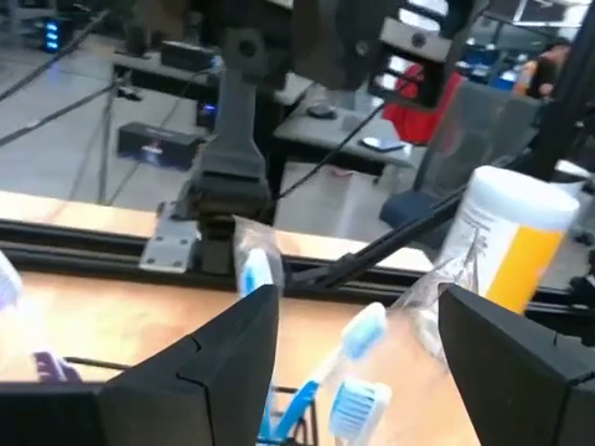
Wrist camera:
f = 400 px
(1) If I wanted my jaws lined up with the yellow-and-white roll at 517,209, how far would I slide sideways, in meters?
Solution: right 0.18 m
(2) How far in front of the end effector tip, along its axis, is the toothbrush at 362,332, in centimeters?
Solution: about 8 cm
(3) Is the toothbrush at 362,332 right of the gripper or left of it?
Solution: right
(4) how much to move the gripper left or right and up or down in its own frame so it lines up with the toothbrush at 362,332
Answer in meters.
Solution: right 0.01 m, down 0.07 m
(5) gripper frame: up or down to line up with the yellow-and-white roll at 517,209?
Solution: down
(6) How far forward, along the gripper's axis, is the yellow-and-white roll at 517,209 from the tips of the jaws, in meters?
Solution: about 0.27 m
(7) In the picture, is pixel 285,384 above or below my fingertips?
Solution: below
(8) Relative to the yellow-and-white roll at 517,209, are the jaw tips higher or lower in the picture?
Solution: lower
